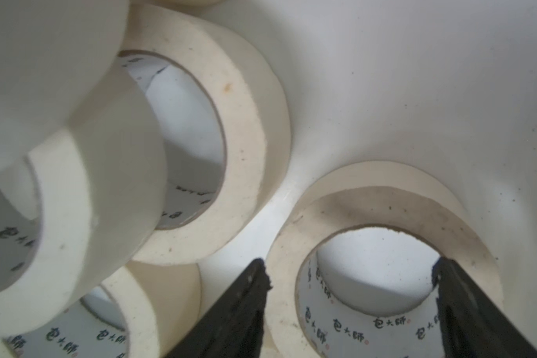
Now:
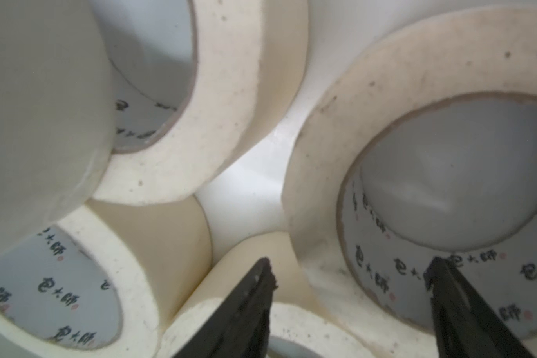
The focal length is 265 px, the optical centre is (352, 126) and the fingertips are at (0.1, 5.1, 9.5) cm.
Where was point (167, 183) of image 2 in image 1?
[189, 251]
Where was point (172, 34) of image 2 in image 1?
[197, 142]
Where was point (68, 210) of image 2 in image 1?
[116, 269]
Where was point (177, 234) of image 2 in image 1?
[180, 289]
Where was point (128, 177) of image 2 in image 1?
[162, 245]
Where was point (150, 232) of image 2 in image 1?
[165, 287]
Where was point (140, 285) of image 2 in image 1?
[149, 329]
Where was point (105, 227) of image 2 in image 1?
[134, 282]
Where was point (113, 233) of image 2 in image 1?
[139, 286]
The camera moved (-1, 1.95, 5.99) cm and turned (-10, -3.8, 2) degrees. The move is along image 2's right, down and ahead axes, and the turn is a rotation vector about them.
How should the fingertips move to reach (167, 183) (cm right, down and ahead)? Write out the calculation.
Same point in image 1: (189, 251)
Lens distortion: small
With the camera's turn undone = (189, 251) rotated by (10, 3.8, -2) degrees = (225, 200)
Disparity in x = 225 − 167 = 58 px
Pixels from centre = 225 − 352 = -127 px
Depth = (focal length × move right − pixels from centre × move ahead) ÷ disparity = (265 × (-1) − (-127) × 5.99) ÷ 58 = (-265 − (-760.73)) ÷ 58 = 495.73 ÷ 58 = 8.5 cm
Right of the camera = (x − centre x) × depth ÷ focal length = (167 − 352) × 8.5 ÷ 265 = -5.9 cm
Down from the camera = (y − centre y) × depth ÷ focal length = (183 − 126) × 8.5 ÷ 265 = 1.8 cm
Offset = (right, down, depth) − fingertips = (-5.9, 1.8, 8.5) − (0.1, 5.1, 9.5) = (-6.0, -3.3, -1.0) cm
Between the fingers? no
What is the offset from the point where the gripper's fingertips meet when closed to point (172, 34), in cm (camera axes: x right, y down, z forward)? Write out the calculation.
Same point in image 1: (197, 142)
Lens distortion: small, but non-square pixels can throw off triangulation
Depth ≈ 10.9 cm
Right of the camera ≈ -7.4 cm
Down from the camera ≈ -3.5 cm
Offset = (right, down, depth) − fingertips = (-7.4, -3.5, 10.9) − (0.1, 5.1, 9.5) = (-7.5, -8.6, 1.4) cm
Between the fingers? no
